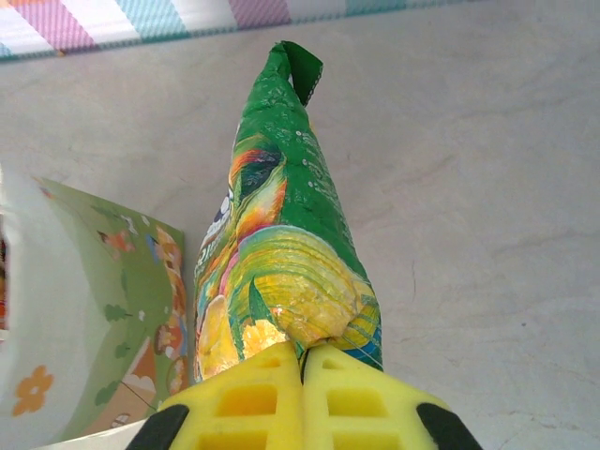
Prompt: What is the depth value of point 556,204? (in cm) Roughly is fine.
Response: Approximately 40cm.

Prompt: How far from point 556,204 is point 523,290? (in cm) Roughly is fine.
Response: Estimated: 10cm.

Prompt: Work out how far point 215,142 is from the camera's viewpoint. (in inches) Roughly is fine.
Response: I'd say 20in.

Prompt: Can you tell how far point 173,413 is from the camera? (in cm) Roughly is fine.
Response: Estimated at 6cm.

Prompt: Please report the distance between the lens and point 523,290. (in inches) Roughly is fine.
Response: About 15in from the camera.

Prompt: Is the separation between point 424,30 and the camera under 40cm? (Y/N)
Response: N.

